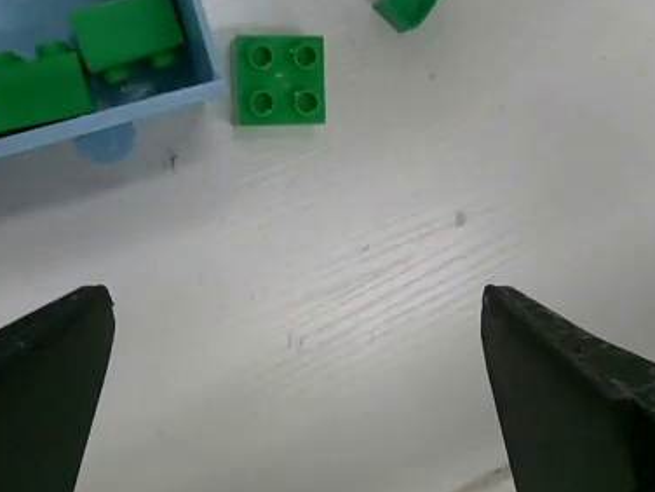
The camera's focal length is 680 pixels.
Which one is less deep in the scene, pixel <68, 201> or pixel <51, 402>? Comparing pixel <68, 201> and pixel <51, 402>, the smaller distance from the camera belongs to pixel <51, 402>.
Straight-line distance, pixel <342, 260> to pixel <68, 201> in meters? Pixel <342, 260> and pixel <68, 201> sit about 0.107 m from each other.
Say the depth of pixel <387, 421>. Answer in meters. The picture puts pixel <387, 421> at a depth of 0.293 m.
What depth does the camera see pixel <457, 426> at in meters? Seen from the camera, pixel <457, 426> lies at a depth of 0.302 m.
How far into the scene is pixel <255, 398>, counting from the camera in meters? In this image, the depth of pixel <255, 398> is roughly 0.276 m.
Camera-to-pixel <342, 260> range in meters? The camera depth at pixel <342, 260> is 0.276 m.
